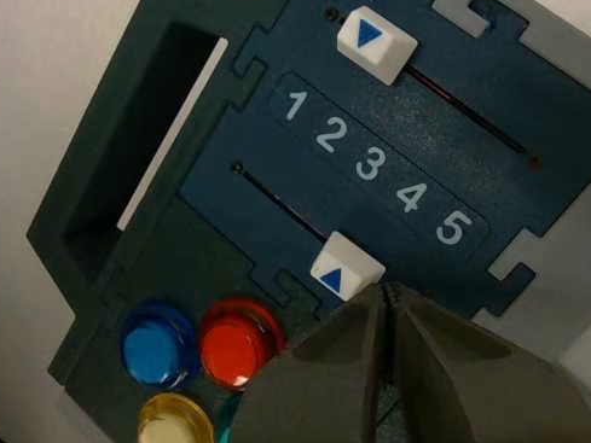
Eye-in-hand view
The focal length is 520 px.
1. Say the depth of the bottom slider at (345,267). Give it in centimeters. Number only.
14.3
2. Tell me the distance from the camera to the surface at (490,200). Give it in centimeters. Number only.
13.6
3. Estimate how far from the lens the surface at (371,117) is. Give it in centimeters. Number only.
14.7
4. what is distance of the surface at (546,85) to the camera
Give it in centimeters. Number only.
12.6
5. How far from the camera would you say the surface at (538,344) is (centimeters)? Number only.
13.6
